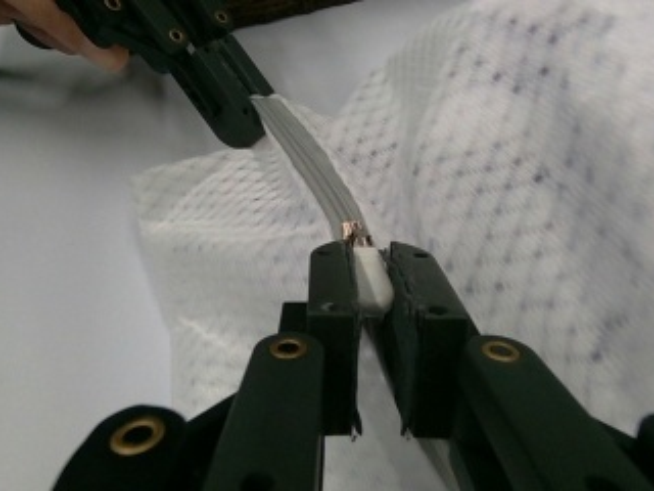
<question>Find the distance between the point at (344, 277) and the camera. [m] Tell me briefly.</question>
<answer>The point at (344, 277) lies at roughly 0.084 m from the camera.</answer>
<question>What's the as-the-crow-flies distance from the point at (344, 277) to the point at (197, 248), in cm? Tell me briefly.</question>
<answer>The point at (197, 248) lies at a distance from the point at (344, 277) of about 9.5 cm.</answer>
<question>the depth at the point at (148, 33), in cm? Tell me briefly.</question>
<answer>Relative to the camera, the point at (148, 33) sits at a depth of 16.5 cm.</answer>
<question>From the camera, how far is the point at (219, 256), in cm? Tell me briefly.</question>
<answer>The camera sees the point at (219, 256) at a depth of 15.4 cm.</answer>
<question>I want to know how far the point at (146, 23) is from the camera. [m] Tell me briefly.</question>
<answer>From where the picture was taken, the point at (146, 23) is about 0.163 m away.</answer>
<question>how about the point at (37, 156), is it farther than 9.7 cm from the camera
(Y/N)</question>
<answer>Y</answer>
